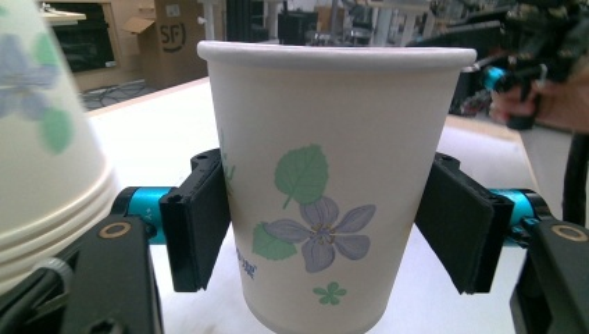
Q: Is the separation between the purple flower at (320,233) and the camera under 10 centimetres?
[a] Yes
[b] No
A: [a]
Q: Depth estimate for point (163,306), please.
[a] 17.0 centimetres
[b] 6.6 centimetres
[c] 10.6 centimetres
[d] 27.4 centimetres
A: [a]
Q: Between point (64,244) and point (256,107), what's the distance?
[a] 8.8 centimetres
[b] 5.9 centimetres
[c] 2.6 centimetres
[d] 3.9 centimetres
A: [a]
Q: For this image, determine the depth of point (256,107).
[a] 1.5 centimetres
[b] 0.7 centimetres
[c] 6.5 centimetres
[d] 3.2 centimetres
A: [c]
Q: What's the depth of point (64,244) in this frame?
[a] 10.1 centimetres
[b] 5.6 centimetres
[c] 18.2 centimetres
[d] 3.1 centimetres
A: [a]
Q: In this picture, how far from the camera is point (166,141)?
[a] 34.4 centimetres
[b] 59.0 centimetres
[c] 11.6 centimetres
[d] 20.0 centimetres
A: [a]
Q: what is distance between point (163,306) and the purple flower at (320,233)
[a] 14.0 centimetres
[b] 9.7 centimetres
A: [a]
